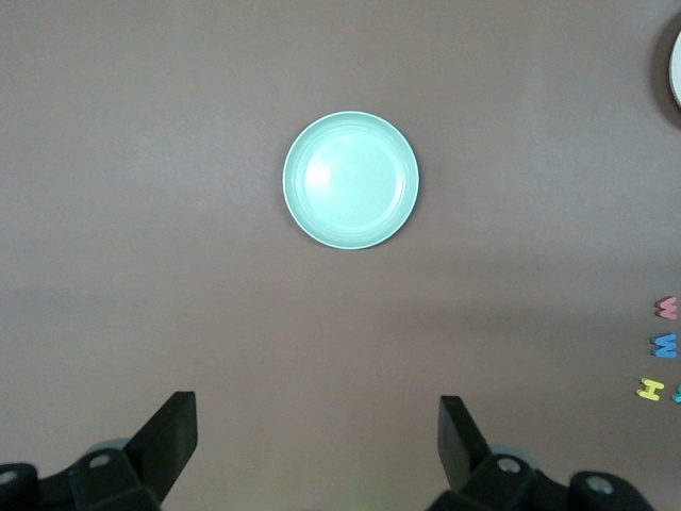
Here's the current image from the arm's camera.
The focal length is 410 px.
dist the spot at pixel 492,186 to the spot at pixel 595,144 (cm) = 16
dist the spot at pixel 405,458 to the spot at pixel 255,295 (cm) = 37
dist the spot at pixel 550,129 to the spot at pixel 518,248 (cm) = 18
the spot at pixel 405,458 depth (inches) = 27
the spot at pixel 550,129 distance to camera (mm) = 611
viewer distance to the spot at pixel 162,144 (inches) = 25
